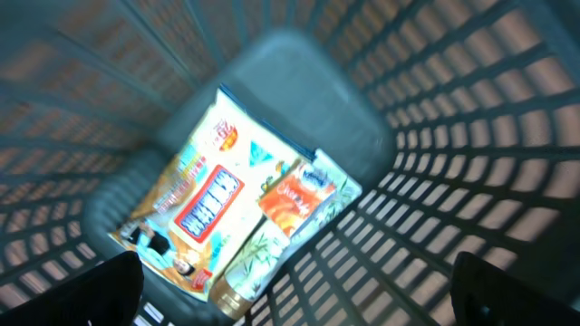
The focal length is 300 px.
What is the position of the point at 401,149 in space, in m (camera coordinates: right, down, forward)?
(0.134, -0.017, 0.359)

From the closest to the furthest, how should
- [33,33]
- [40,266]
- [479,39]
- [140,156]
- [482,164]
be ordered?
1. [33,33]
2. [479,39]
3. [482,164]
4. [40,266]
5. [140,156]

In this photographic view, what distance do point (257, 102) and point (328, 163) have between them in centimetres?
11.5

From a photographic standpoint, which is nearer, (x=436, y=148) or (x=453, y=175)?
(x=453, y=175)

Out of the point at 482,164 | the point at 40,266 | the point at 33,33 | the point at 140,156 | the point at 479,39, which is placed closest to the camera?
the point at 33,33

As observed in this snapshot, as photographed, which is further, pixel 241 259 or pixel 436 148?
pixel 241 259

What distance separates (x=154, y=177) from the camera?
1.154ft

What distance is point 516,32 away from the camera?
0.575 feet

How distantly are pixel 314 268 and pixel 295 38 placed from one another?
27.1 centimetres

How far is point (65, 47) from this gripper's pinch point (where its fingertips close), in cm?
16.6

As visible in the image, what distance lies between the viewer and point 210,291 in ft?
1.118

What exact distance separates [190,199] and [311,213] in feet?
0.446

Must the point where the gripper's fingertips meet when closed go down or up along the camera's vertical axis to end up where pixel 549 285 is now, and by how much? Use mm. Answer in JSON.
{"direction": "down", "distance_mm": 33}

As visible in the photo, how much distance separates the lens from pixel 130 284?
88mm

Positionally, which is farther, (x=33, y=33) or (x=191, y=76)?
(x=191, y=76)

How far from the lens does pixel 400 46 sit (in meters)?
0.257

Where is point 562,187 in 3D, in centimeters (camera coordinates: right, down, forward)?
(17.2, 1.5, 18.5)

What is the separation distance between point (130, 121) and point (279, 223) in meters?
0.176

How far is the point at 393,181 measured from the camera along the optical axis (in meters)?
0.341

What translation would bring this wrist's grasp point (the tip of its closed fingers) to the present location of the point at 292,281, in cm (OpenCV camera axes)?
(0.2, 10.1, 24.1)

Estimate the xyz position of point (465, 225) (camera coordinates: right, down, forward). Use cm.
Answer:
(13.3, 4.7, 22.3)

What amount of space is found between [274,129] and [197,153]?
3.64 inches

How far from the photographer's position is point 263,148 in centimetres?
33.5

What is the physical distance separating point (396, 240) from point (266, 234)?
5.73 inches

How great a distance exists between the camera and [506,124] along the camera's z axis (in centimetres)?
22.3

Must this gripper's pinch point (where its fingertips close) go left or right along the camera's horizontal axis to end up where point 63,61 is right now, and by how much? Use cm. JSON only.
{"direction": "left", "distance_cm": 12.6}

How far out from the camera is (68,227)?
309mm
